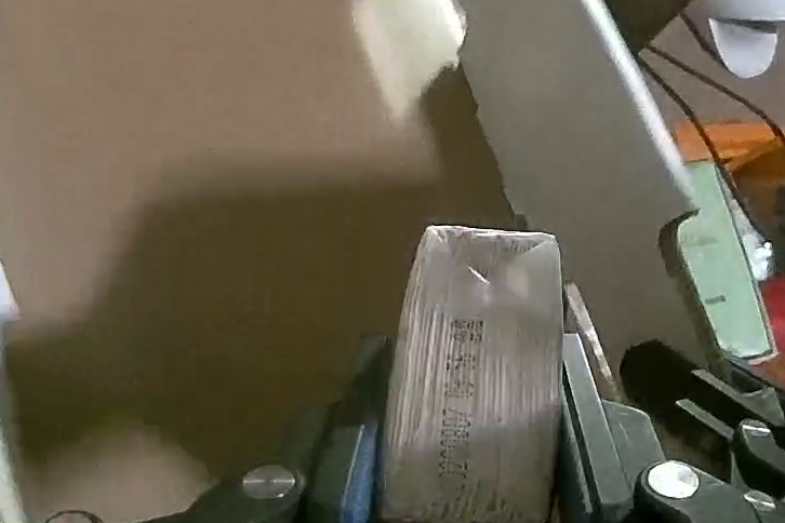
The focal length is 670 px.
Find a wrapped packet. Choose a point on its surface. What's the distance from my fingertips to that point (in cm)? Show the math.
Where the fingertips would meet: pixel (465, 362), depth ≈ 13.1 cm
Wrapped packet: pixel (473, 356), depth ≈ 9.8 cm
Ahead = object depth − fingertip depth = 9.8 − 13.1 = -3.3 cm
Right of the fingertips ≈ 0.1 cm
Down from the fingertips ≈ -1.0 cm
Straight-line distance = √(ahead² + right² + down²) = √((-3.3)² + 0.1² + (-1.0)²) = 3.4 cm
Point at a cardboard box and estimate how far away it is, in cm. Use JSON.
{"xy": [214, 95], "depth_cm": 18.8}
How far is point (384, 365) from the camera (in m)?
0.104
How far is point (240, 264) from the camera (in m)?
0.171
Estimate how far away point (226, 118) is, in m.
0.186
